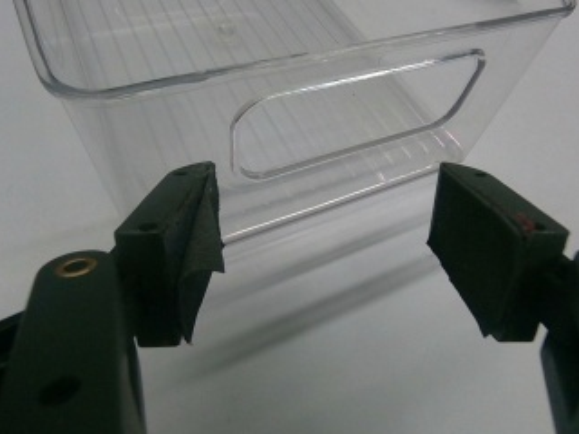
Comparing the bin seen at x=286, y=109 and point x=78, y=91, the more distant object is the bin seen at x=286, y=109.
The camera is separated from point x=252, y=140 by 18.3 cm.
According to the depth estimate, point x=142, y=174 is 10.4 cm from the camera.
